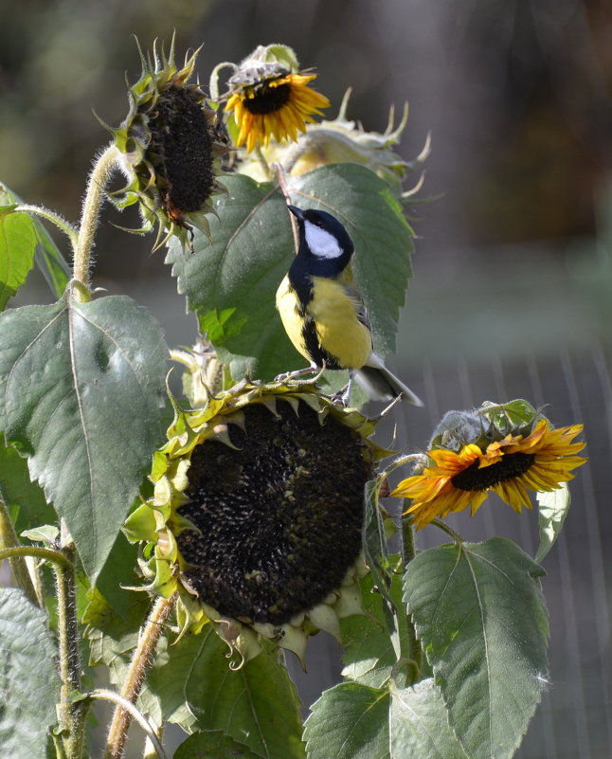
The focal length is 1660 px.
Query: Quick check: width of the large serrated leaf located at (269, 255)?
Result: about 0.132 m
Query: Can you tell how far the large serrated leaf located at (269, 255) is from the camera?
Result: about 0.945 m
